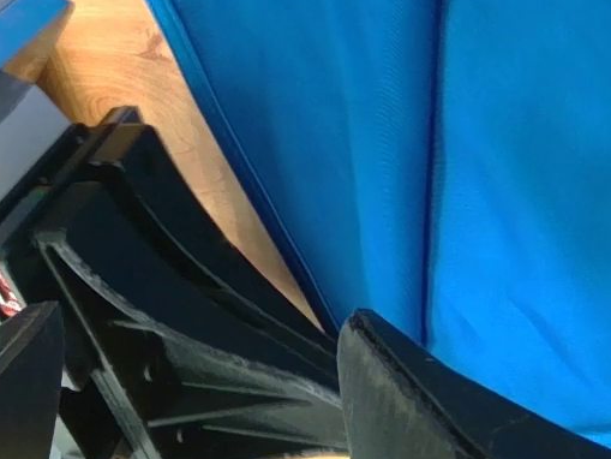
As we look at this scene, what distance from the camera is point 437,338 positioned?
0.22 m

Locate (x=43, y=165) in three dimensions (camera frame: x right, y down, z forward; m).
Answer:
(-0.073, -0.018, 0.207)

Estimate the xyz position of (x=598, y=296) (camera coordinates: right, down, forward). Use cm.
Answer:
(5.9, 1.4, 16.8)

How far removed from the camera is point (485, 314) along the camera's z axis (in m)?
0.20

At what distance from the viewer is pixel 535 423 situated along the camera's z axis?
0.303 ft

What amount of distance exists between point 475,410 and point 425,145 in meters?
0.10

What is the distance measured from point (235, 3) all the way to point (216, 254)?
0.244 ft

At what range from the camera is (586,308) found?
0.17m

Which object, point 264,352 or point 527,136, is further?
point 264,352

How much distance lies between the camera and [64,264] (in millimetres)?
192

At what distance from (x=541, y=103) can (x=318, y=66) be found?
68 mm

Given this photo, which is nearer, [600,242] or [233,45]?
[600,242]

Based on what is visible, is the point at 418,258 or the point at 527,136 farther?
the point at 418,258

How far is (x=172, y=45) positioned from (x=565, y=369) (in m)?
0.16

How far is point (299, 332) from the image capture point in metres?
0.22

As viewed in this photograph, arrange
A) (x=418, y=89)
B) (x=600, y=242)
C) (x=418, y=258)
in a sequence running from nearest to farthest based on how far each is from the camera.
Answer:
(x=600, y=242) → (x=418, y=89) → (x=418, y=258)

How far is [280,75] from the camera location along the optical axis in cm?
22.5

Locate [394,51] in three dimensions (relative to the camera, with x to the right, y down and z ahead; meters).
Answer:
(0.020, -0.042, 0.185)

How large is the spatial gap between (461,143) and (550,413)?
68 millimetres

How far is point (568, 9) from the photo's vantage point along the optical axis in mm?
147

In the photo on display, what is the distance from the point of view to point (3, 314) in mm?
195

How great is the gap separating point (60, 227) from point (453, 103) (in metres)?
0.10

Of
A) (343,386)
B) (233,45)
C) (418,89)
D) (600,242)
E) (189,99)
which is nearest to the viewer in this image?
(343,386)
